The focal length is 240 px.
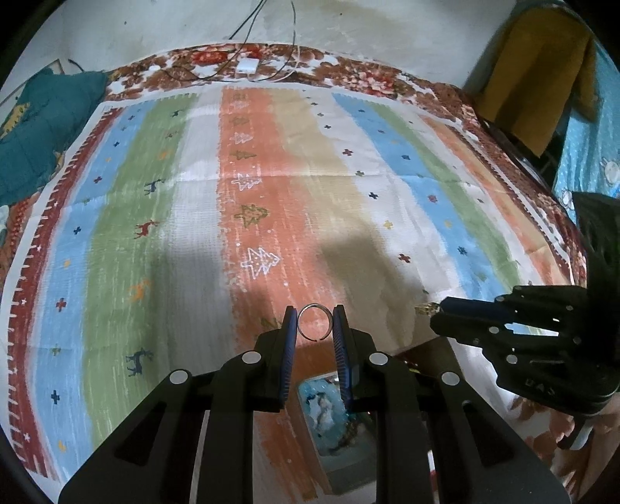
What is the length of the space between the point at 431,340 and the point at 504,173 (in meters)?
0.905

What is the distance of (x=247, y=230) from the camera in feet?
0.903

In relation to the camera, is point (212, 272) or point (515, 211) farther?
point (515, 211)

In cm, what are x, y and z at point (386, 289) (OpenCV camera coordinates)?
(8.6, 4.0, 27.4)

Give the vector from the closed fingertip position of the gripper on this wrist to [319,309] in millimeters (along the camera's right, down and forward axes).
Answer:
(6, 21, 114)

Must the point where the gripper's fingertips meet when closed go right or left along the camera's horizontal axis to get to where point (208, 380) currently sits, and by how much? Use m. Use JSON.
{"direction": "left", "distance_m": 0.035}

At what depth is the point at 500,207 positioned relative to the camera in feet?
1.607

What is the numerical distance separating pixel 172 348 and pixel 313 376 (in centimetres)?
13.6

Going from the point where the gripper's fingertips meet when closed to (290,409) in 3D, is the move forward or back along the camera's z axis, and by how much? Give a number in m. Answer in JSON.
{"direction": "forward", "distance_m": 0.051}

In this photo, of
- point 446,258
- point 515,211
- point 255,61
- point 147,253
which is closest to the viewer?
point 147,253

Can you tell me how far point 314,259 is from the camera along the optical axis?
0.905 feet

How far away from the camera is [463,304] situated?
146mm

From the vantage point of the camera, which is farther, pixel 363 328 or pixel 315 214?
pixel 315 214

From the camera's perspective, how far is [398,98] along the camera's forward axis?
739 millimetres

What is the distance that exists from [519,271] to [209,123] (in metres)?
0.704

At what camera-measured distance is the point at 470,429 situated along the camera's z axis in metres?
0.041

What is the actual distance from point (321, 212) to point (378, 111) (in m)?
0.511

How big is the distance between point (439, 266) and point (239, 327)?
27.6 centimetres

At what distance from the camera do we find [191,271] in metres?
0.230

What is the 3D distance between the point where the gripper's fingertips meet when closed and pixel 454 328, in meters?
0.094

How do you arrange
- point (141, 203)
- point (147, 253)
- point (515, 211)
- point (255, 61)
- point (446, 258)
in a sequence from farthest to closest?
1. point (255, 61)
2. point (515, 211)
3. point (446, 258)
4. point (141, 203)
5. point (147, 253)

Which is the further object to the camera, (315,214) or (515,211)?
(515,211)

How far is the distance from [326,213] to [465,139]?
2.778 feet

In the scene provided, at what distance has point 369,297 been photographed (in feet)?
0.868

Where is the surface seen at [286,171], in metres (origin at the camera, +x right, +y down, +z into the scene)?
(-0.043, -0.131, 0.351)

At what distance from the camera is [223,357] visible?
0.193 metres

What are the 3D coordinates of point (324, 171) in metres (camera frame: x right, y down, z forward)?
(0.018, -0.139, 0.372)
